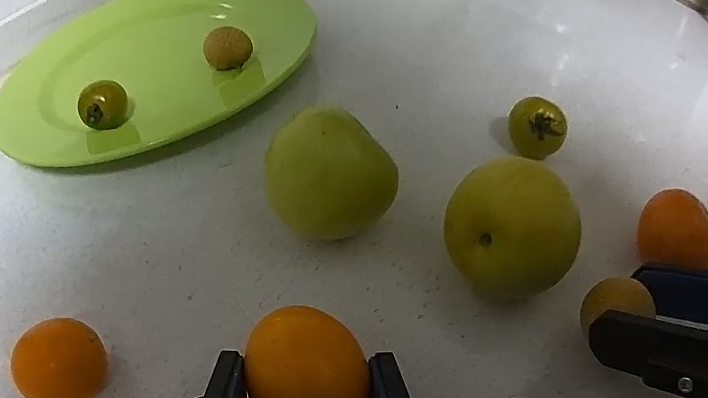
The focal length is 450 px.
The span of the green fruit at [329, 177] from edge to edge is 4.3 cm.
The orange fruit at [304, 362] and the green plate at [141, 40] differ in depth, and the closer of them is the orange fruit.
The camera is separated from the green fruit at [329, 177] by 14.9 cm.
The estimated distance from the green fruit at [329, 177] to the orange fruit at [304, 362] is 6.7 cm.
